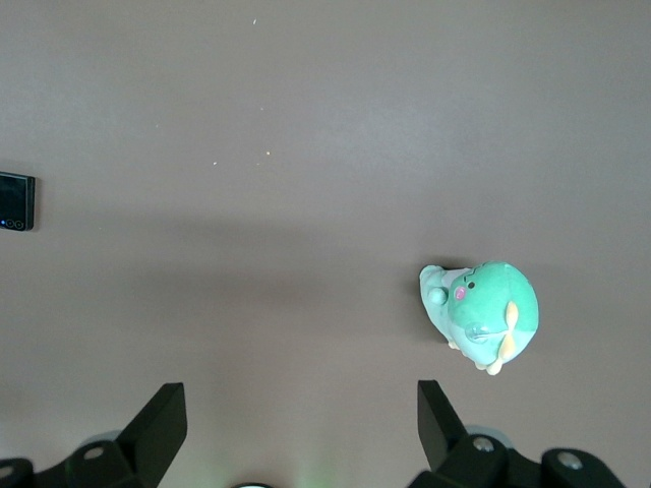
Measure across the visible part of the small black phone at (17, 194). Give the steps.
Actual span ≈ 8.2 cm
Edge pixels: (17, 175), (17, 230)
Span in the image = 230 - 175 = 55 px
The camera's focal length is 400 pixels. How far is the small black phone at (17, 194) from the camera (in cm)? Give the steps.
Depth = focal length · actual span / span in the image = 400 · 8.2 / 55 = 59.6 cm
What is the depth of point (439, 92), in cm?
55.9
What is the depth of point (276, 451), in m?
0.664
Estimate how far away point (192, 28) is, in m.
0.548
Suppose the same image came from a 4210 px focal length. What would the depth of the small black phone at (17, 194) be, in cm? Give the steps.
Depth = focal length · actual span / span in the image = 4210 · 8.2 / 55 = 627.7 cm
